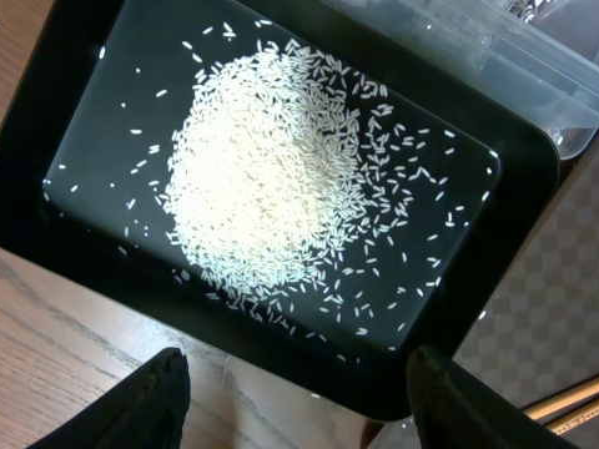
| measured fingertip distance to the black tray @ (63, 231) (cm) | 21.1 |
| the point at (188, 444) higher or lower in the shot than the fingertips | lower |
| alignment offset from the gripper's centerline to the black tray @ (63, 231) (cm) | left 14.2 and down 4.0 |
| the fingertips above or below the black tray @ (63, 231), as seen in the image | below |
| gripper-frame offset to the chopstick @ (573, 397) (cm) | right 20.0, down 16.4 and forward 13.3 |
